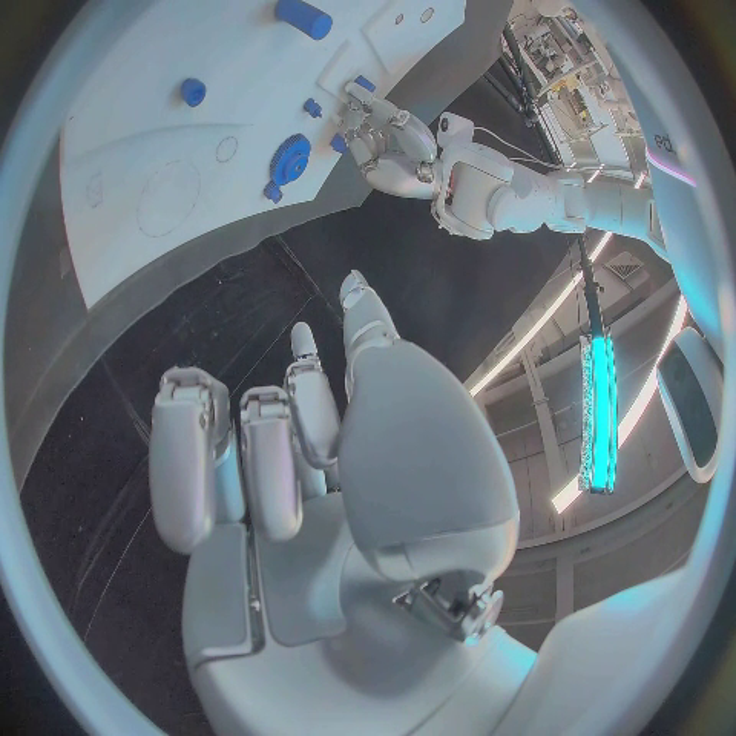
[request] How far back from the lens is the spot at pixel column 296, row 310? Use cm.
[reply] Somewhere near 88.2 centimeters.
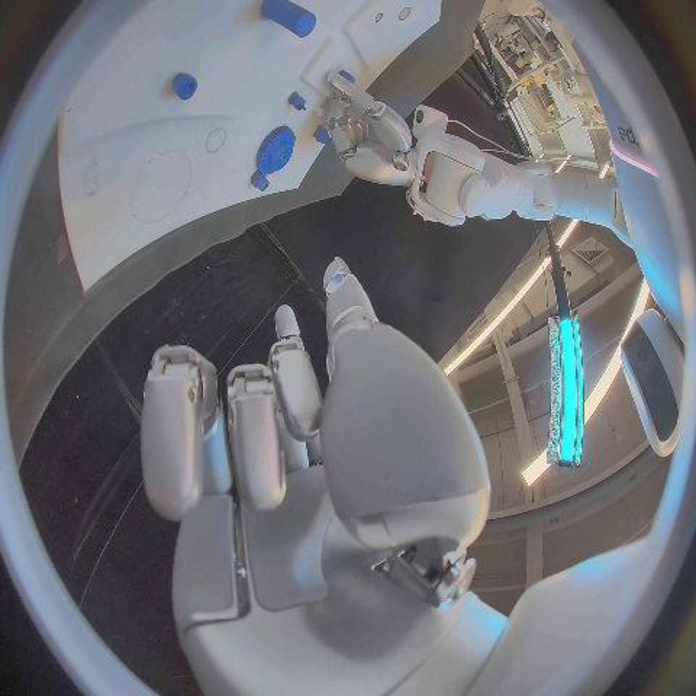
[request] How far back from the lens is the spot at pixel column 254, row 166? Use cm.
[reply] Somewhere near 20.7 centimeters.
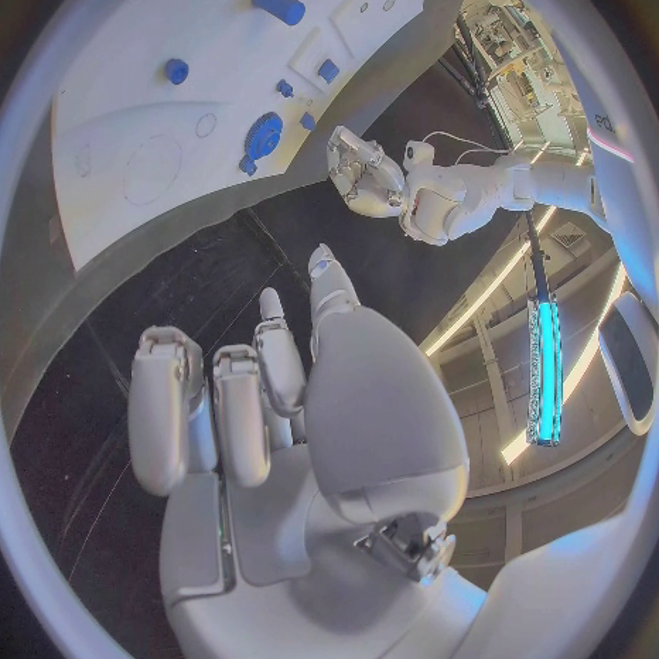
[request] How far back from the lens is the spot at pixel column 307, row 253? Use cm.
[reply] Somewhere near 101.0 centimeters.
